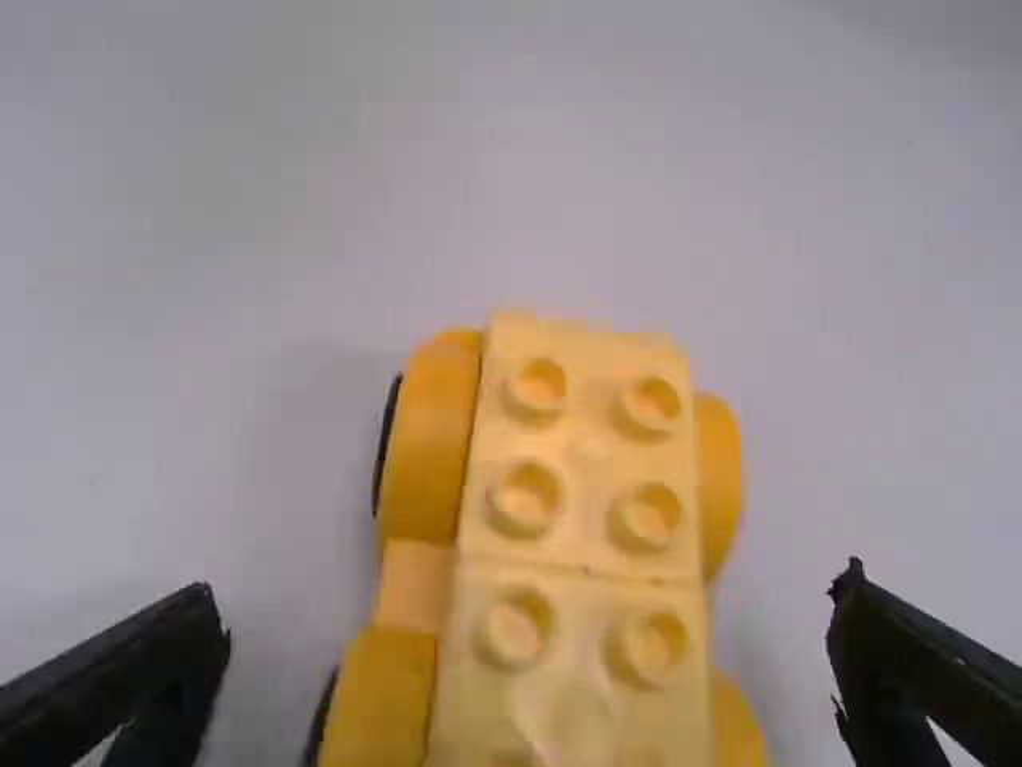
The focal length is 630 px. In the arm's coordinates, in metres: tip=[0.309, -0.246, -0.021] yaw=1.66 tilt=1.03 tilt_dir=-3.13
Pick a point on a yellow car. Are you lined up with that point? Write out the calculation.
Yellow car: pixel (583, 544)
Where the gripper would land if lowered straight down: (527, 615)
Offset right in the image ≈ 0.004 m
Offset up in the image ≈ 0.004 m
Image right, in the arm's axes = (cos(yaw), sin(yaw)) = (cos(1.66), sin(1.66)) = (-0.089, 0.996)
Image up, in the arm's axes = (-sin(yaw), cos(yaw)) = (-0.996, -0.089)
Move = offset right × image right + offset up × image up = 0.004 × (-0.089, 0.996) + 0.004 × (-0.996, -0.089) = (-0.004, 0.004) m
Target = tip + move = (0.309, -0.246) + (-0.004, 0.004) = (0.305, -0.242) m
Length of the move = √((-0.004)² + 0.004²) = 0.006 m
Lined up (within 0.02 m)? 0.006 < 0.02, so yes
